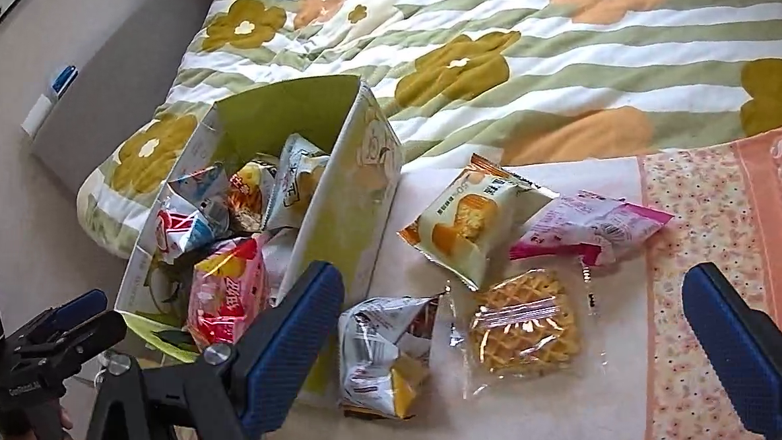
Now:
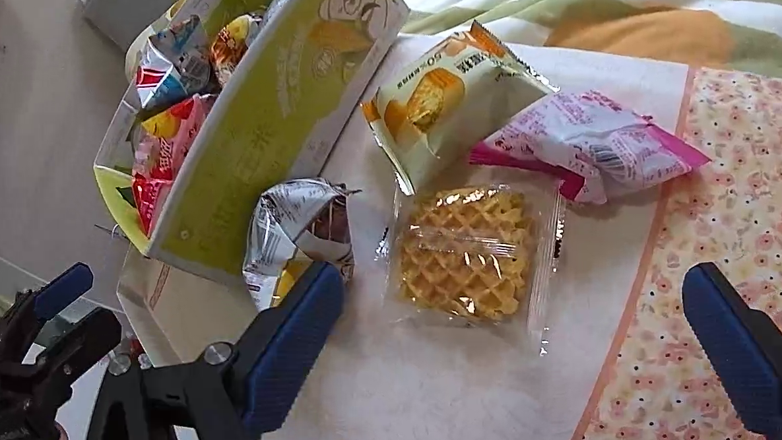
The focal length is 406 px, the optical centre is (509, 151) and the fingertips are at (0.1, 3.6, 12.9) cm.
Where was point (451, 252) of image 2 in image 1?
[518, 322]
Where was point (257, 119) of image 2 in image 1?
[326, 254]
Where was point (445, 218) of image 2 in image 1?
[504, 301]
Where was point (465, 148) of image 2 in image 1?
[503, 249]
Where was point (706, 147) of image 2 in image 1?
[666, 208]
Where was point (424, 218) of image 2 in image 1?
[487, 305]
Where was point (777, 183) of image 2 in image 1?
[720, 217]
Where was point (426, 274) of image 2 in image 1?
[504, 344]
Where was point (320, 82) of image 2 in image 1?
[361, 218]
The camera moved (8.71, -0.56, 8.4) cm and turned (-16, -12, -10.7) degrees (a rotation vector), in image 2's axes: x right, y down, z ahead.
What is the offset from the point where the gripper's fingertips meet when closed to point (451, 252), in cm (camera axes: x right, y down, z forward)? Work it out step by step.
Same point in image 1: (518, 322)
Lens distortion: small
Corrected for the turn = (518, 322) rotated by (16, 12, 10.7) degrees = (581, 208)
Disparity in x = 581 - 451 = 130 px
Pixels from centre = 581 - 509 = 72 px
Depth = (focal length * move right - pixels from centre * move ahead) / disparity = (406 * 8.71 - 72 * 8.4) / 130 = (3536.26 - 604.8) / 130 = 2931.46 / 130 = 22.5 cm
Right of the camera: about -3.4 cm
Down from the camera: about 5.7 cm
Offset = (right, down, depth) - fingertips = (-3.4, 5.7, 22.5) - (0.1, 3.6, 12.9) = (-3.5, 2.1, 9.6) cm
Would the fingertips close on that exact spot? no
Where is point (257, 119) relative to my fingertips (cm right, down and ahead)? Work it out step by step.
Same point in image 1: (326, 254)
Lens distortion: too large to triangulate
Estimated depth: about 23.6 cm
Right of the camera: about -17.1 cm
Down from the camera: about -2.2 cm
Offset = (right, down, depth) - fingertips = (-17.1, -2.2, 23.6) - (0.1, 3.6, 12.9) = (-17.2, -5.8, 10.7) cm
Would the fingertips close on that exact spot? no
